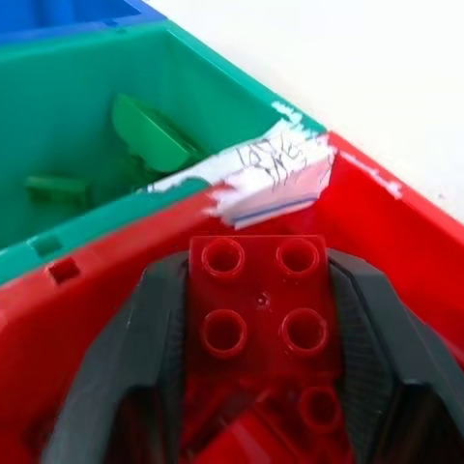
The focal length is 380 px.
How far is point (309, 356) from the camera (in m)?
0.073
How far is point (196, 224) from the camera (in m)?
0.115
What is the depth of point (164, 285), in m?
0.073
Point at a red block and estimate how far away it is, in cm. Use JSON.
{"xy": [262, 313], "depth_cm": 7.8}
